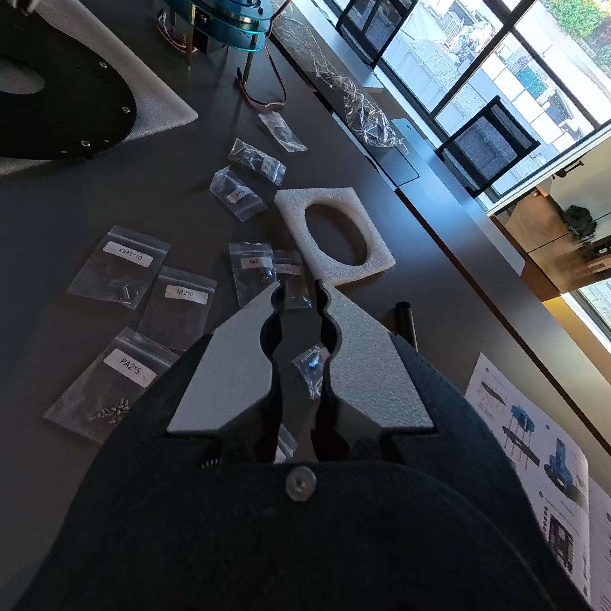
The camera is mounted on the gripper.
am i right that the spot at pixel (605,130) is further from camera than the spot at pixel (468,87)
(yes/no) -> No
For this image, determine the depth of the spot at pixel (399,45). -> 9.0 feet
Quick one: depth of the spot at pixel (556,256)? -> 7.3 feet
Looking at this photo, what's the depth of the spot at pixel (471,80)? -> 8.2 feet
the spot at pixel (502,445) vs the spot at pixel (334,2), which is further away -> The spot at pixel (334,2)
